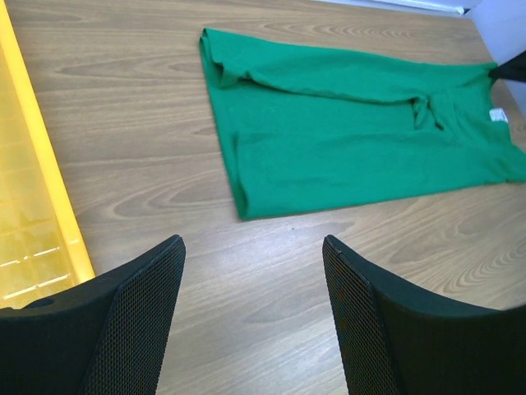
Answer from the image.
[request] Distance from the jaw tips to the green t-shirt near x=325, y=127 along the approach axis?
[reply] 29.2 centimeters
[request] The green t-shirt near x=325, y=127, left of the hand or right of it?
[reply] right
